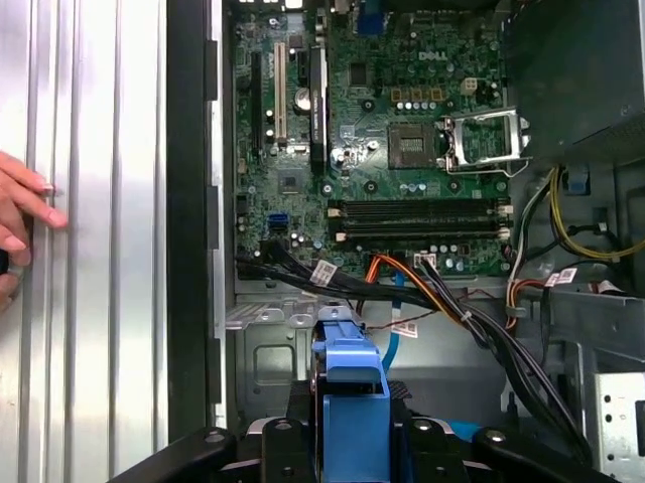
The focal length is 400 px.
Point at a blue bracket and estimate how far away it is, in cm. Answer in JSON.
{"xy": [355, 418], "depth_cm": 12.3}
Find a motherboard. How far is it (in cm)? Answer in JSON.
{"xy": [346, 93], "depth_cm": 36.5}
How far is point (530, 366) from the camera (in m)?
0.27
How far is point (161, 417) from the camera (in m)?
0.36
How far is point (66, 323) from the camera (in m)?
0.37
